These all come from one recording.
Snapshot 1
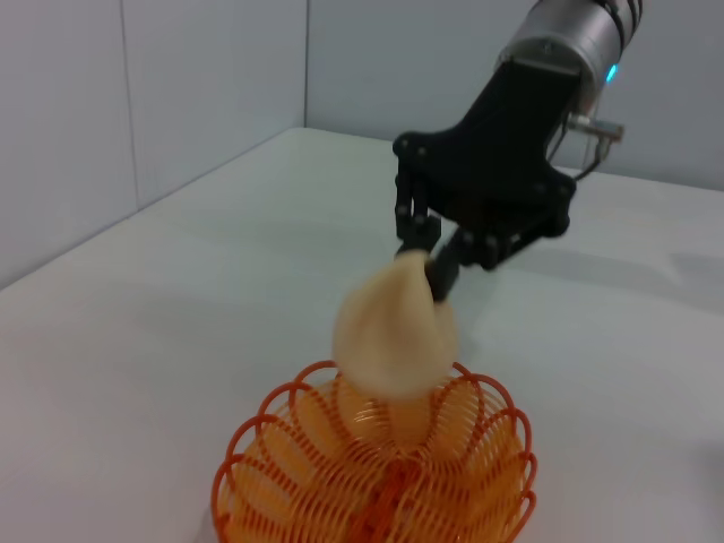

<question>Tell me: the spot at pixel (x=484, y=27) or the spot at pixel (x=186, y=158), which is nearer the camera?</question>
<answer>The spot at pixel (x=186, y=158) is closest.</answer>
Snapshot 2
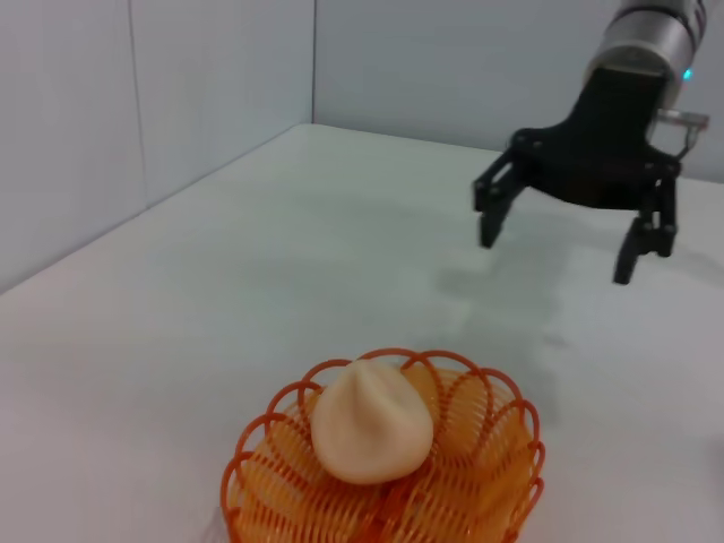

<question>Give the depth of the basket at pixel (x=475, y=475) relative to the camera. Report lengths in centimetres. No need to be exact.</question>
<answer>Somewhere near 35cm.</answer>
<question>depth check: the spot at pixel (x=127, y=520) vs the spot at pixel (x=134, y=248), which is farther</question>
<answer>The spot at pixel (x=134, y=248) is further away.</answer>
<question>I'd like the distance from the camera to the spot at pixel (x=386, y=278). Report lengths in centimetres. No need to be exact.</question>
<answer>It's 57cm away.</answer>
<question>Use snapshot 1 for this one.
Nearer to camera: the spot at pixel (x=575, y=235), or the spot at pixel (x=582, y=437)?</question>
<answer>Looks like the spot at pixel (x=582, y=437).</answer>
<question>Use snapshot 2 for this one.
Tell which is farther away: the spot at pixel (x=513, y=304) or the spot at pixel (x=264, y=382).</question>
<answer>The spot at pixel (x=513, y=304) is the farther one.</answer>
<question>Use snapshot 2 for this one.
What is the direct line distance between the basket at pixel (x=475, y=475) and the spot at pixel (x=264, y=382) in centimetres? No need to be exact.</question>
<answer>They're about 15cm apart.</answer>
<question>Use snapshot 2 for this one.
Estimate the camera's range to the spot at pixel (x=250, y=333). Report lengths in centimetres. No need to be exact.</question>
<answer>Depth: 48cm.</answer>
